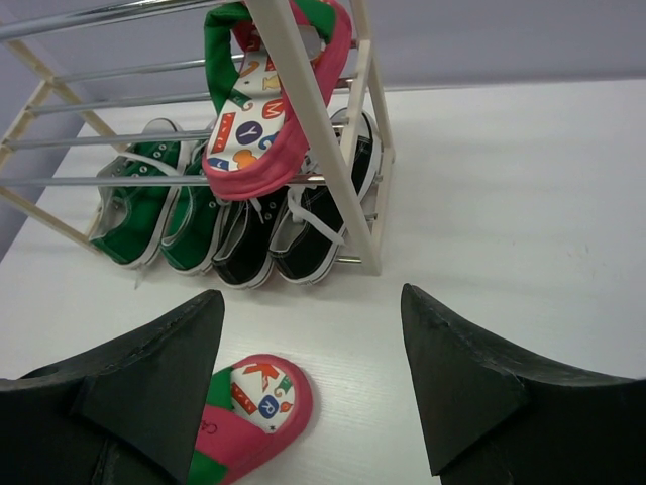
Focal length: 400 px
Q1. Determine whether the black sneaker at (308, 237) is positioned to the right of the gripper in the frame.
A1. no

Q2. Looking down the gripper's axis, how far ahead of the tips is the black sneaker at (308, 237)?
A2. Around 8.0 inches forward.

